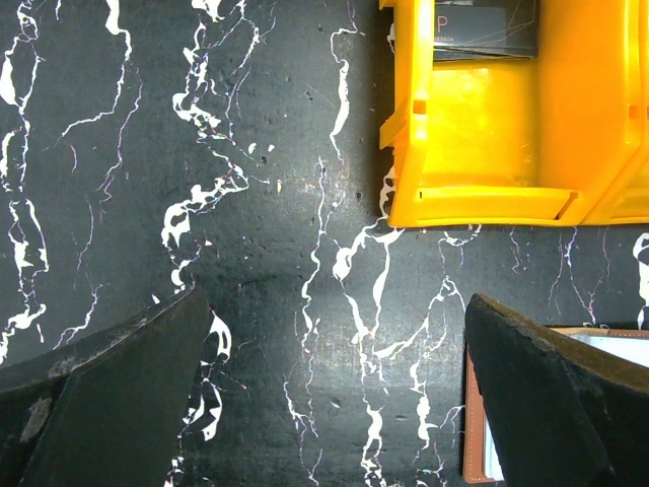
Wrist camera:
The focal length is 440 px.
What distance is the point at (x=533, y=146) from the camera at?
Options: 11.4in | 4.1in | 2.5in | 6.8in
11.4in
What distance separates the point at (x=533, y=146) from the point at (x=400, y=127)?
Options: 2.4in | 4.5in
4.5in
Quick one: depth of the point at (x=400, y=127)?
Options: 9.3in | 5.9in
9.3in
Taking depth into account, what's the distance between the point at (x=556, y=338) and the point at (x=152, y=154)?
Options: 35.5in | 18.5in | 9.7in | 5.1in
9.7in
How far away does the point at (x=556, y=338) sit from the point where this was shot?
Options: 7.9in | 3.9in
3.9in
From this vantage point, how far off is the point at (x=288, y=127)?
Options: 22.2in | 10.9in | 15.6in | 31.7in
10.9in
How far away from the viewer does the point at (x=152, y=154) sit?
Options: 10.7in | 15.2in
10.7in
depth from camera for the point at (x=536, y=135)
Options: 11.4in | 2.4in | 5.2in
11.4in
